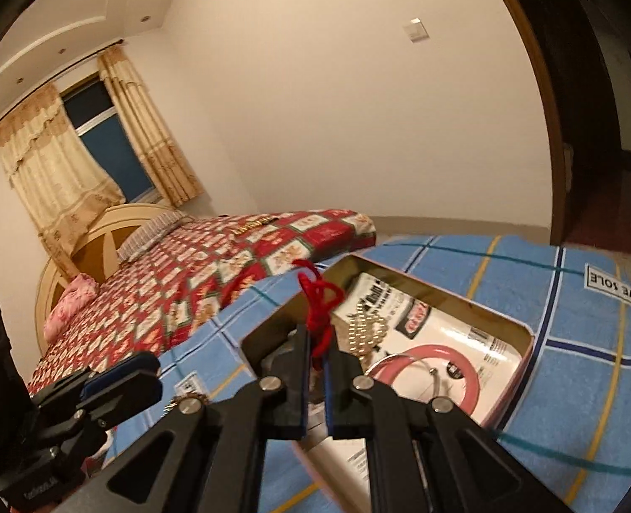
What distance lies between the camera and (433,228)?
130.6cm

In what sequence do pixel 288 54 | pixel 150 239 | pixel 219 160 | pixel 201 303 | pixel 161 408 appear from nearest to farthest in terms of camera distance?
pixel 161 408, pixel 201 303, pixel 288 54, pixel 150 239, pixel 219 160

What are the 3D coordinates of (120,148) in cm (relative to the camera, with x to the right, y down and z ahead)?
(-165.5, -95.1, 159.5)

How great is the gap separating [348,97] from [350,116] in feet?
0.360

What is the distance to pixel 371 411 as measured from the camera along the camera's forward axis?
0.219 ft

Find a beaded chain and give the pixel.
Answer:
[367,334]

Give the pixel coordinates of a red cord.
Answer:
(318, 304)

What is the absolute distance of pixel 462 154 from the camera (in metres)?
0.951

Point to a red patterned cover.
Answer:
(218, 275)

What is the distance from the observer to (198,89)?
1776 mm

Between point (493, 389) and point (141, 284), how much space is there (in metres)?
1.070

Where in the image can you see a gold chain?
[253, 223]

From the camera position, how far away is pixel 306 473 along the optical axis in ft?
0.448

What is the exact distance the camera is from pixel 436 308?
0.195m

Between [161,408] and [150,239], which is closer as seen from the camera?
[161,408]

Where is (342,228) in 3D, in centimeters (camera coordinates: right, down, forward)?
(5.4, -5.6, 51.5)

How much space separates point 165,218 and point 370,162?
1.473 meters

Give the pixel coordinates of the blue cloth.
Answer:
(571, 317)

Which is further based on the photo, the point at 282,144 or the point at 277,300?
the point at 282,144

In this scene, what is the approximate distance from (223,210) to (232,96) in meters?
1.066

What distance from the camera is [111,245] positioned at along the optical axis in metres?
1.584

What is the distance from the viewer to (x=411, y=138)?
1.074 meters
